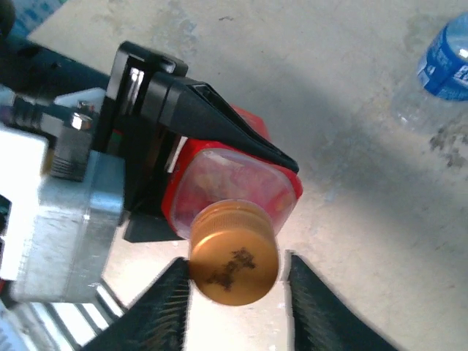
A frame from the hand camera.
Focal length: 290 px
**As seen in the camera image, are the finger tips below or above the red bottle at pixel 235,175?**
The finger tips appear below the red bottle at pixel 235,175 in the camera image.

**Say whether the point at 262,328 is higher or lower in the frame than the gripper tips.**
In the frame, the point at 262,328 appears lower than the gripper tips.

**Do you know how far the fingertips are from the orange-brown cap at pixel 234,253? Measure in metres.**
Distance is 0.010 m.

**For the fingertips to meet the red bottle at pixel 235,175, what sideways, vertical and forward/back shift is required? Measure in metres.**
Move 0.002 m to the left, 0.016 m up and 0.039 m forward.

